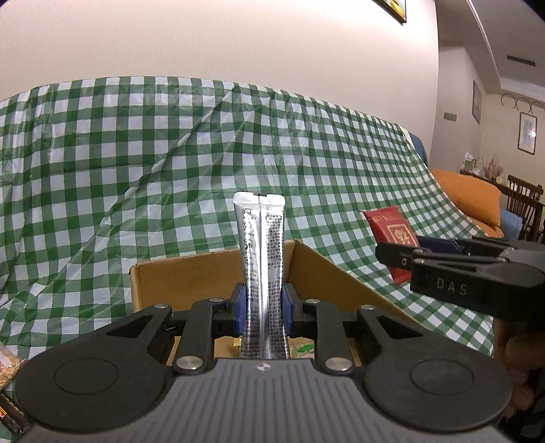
- which one closer to camera, the point at (347, 72) or the silver stick sachet? If it isn't there, say unknown.
= silver stick sachet
- Estimate the distance between the camera and the red packet. I need it in centimetres. If it isn't there, say unknown.
= 21.1
